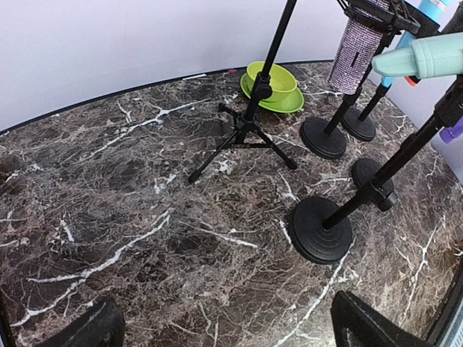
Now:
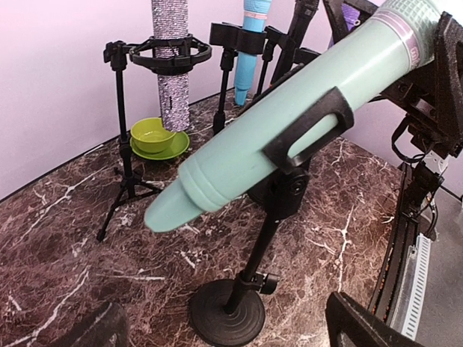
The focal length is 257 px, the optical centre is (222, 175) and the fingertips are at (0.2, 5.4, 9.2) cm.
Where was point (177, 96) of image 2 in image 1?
[365, 53]
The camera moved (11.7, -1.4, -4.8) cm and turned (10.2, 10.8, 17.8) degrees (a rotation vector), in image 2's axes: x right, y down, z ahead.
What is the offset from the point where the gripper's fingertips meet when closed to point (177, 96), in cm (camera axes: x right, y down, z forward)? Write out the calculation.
Match in image 1: (365, 53)
Lens distortion: too large to triangulate
Depth ≈ 30.0 cm
Right of the camera ≈ -5.5 cm
Down from the camera ≈ -9.7 cm
From the fingertips = (right, down, depth) − fingertips = (-5.5, -9.7, 30.0) − (0.2, 5.4, 9.2) = (-5.7, -15.1, 20.8) cm
If I closed now, would that point be between the fingertips? no
